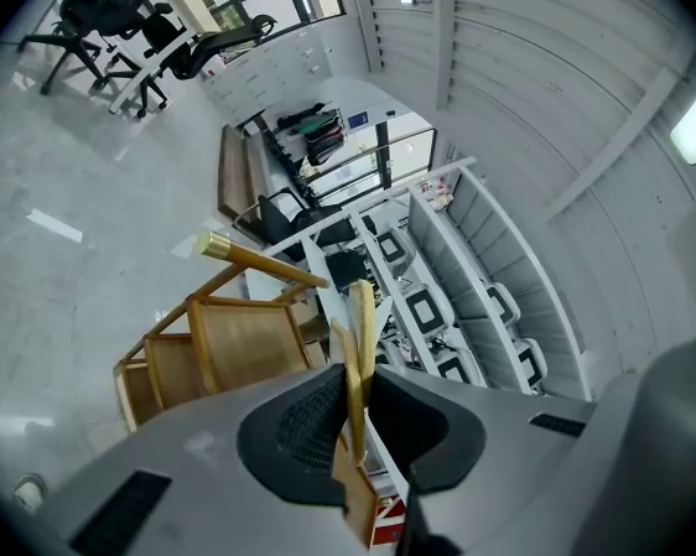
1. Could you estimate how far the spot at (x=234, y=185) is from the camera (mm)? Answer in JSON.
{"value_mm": 1606}
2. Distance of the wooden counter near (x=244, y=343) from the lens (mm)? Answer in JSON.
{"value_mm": 315}
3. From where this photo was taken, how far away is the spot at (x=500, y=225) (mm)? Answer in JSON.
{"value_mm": 992}
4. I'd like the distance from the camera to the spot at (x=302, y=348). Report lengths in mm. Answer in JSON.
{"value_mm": 477}
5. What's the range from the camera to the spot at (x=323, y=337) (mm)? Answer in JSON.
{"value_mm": 1165}
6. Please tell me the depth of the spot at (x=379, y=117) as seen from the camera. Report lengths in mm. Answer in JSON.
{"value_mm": 3289}
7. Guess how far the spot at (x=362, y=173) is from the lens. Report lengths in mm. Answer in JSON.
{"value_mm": 5084}
